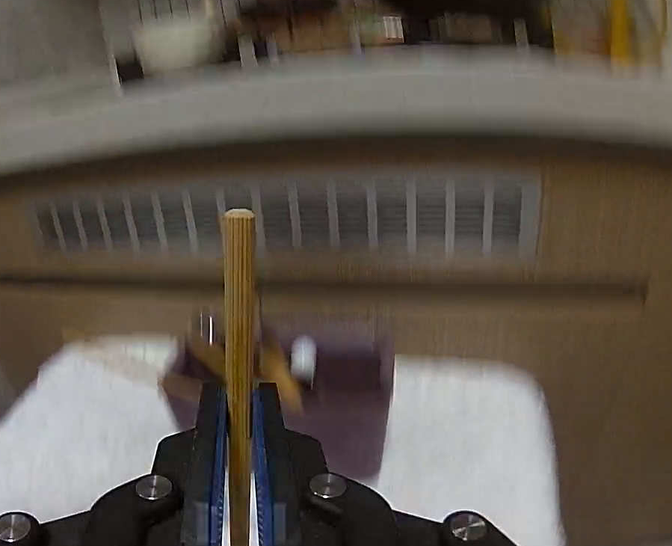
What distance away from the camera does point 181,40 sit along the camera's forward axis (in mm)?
441

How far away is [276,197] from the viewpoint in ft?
1.436

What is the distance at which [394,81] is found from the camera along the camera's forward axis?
35.4 centimetres

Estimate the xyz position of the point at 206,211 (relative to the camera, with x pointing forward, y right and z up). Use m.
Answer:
(0.453, -0.130, 0.063)

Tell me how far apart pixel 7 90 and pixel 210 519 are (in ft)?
2.813

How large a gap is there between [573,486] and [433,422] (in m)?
0.340

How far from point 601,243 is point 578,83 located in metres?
0.163

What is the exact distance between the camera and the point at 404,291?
0.471m

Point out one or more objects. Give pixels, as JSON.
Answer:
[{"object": "dark purple plastic utensil box", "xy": [345, 381]}, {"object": "thicker-looking grained chopstick", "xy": [238, 306]}]

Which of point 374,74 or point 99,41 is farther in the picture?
point 99,41

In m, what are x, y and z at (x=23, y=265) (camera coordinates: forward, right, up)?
(0.522, -0.421, 0.010)

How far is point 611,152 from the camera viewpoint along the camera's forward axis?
0.372 m

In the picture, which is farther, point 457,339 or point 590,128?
point 457,339

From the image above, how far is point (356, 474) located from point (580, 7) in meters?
0.922

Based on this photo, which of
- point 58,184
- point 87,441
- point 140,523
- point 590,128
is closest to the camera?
point 140,523

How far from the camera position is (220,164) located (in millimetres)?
428

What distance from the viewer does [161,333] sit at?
1.767 ft

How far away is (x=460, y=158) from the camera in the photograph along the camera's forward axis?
39.9 cm
